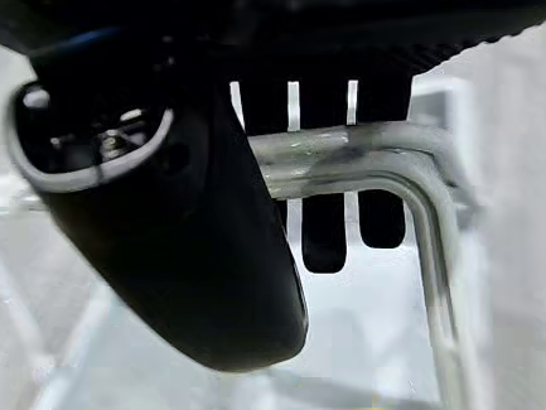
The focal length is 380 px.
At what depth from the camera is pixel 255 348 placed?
8.6 centimetres

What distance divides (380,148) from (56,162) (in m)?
0.072

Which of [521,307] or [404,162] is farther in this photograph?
[521,307]

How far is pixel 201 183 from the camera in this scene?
2.31 inches

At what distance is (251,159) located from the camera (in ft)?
0.225

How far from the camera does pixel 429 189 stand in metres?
0.096

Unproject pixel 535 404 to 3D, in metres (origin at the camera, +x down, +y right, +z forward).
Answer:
(0.275, 0.362, 0.511)

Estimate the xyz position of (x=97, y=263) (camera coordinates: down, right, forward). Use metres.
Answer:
(0.010, -0.029, 0.065)

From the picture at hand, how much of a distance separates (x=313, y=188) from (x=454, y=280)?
0.183ft

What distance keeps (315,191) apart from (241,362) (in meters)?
0.046

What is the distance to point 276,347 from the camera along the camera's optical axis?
9.0 centimetres

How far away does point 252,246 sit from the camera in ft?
0.231

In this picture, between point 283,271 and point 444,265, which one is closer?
point 283,271

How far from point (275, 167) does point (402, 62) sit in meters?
0.044

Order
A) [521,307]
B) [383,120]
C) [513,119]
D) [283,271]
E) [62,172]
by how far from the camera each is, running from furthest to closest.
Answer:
[513,119] → [521,307] → [383,120] → [283,271] → [62,172]

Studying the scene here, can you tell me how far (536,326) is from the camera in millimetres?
556

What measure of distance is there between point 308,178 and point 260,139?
0.016m

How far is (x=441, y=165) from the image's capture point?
97mm

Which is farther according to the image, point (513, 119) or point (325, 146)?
point (513, 119)

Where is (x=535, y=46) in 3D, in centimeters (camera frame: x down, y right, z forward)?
(-36.3, 60.0, 83.5)

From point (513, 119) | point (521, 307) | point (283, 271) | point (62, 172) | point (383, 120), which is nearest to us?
point (62, 172)

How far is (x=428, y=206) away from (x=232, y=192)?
0.058m

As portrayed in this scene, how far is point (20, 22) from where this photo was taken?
0.052 meters
